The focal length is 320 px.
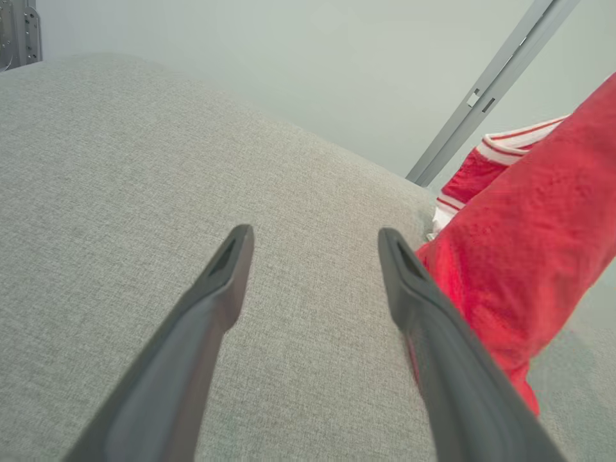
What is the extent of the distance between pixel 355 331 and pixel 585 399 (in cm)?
24.3

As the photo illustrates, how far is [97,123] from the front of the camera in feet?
0.908

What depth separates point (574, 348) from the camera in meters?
0.331

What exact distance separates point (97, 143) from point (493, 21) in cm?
69.7

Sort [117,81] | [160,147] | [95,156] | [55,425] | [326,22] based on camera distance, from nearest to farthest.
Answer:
[55,425] → [95,156] → [160,147] → [117,81] → [326,22]

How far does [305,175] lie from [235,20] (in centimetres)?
47.4

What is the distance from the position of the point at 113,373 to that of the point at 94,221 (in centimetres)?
10.4

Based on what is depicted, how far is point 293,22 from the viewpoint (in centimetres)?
60.7

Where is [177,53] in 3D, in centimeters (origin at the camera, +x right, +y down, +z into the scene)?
(-28.5, -38.9, 65.9)

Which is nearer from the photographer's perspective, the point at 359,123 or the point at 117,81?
the point at 117,81

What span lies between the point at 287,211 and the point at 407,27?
530 millimetres

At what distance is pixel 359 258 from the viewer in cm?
28.7

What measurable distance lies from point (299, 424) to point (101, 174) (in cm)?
22.7

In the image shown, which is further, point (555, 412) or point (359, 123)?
point (359, 123)

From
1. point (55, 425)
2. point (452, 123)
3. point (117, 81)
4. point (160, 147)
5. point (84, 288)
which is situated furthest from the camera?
point (452, 123)

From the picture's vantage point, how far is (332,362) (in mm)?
212

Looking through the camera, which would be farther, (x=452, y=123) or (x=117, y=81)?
(x=452, y=123)

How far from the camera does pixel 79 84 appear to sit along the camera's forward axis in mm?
314

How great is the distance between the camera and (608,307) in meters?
0.457

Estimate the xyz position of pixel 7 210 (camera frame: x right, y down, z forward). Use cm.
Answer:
(-19.2, -1.3, 19.0)

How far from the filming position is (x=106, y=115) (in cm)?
29.0

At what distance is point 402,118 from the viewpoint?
2.297 feet

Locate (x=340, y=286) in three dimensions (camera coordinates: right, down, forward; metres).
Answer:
(0.027, 0.045, 0.256)
